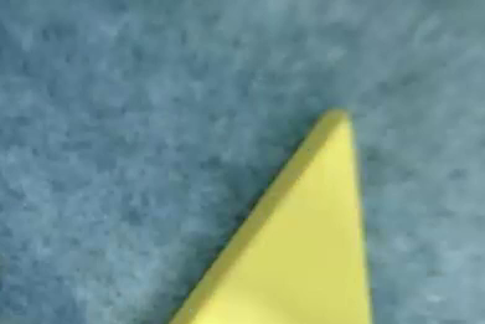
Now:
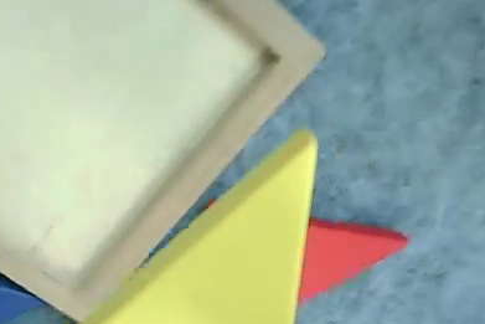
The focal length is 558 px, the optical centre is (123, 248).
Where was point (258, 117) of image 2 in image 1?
out of view
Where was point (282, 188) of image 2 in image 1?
moved
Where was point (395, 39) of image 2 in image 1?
[98, 226]
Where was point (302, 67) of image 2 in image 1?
out of view
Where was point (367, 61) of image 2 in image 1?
[75, 262]
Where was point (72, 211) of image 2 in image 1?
out of view
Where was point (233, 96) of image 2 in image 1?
out of view
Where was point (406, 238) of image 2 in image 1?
out of view
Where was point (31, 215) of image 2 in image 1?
out of view
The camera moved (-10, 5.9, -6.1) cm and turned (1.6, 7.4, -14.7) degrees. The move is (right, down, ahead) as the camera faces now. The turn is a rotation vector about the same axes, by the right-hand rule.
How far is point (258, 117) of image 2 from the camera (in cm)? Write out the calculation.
Match in image 1: out of view, so can't triangulate
Depth by eye ≈ 17.3 cm
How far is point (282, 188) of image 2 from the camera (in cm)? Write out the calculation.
Match in image 1: it moved, so can't triangulate
Depth by eye ≈ 9.5 cm
